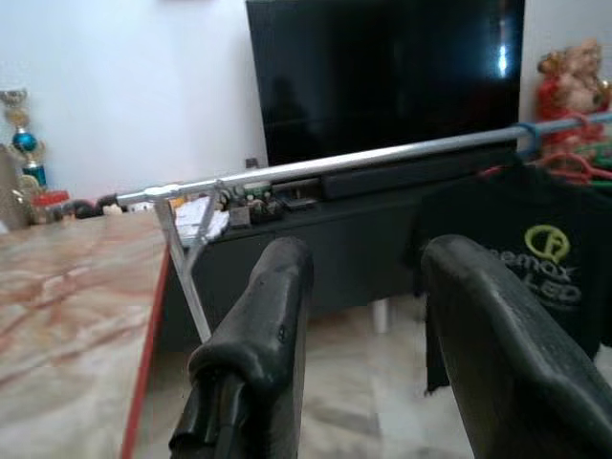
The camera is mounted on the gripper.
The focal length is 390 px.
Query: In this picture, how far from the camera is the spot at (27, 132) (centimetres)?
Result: Approximately 129.8 cm.
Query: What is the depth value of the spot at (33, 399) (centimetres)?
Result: I'd say 29.8 cm.
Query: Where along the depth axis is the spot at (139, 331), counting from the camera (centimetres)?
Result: Somewhere near 37.8 cm.
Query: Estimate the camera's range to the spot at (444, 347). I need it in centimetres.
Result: Somewhere near 8.7 cm.
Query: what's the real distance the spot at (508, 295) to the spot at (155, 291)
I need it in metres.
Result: Around 0.456 m.
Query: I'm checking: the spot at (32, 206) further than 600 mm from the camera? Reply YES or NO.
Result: YES
